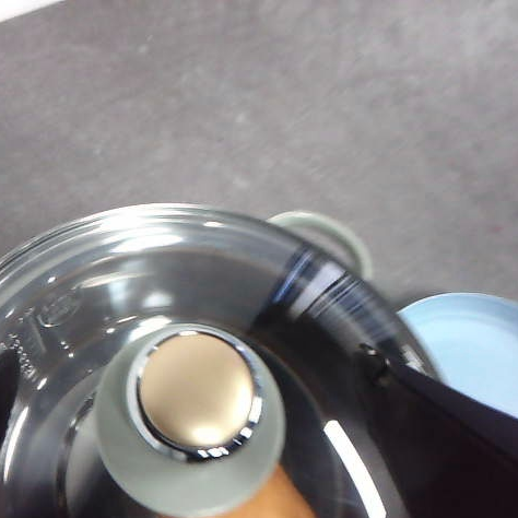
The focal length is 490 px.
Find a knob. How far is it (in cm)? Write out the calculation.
Pixel: (197, 420)
Edge pixels: (154, 352), (240, 430)
Size in pixels = sqrt((240 - 154)^2 + (430 - 352)^2) = 116 px
Actual size ≈ 3.9 cm
Distance from the camera = focal length * actual size / size in pixels = 490 * 3.9 / 116 = 16.5 cm
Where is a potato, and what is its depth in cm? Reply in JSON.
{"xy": [268, 508], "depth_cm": 23.8}
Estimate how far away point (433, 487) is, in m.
0.100
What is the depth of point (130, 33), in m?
0.589
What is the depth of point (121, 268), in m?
0.277
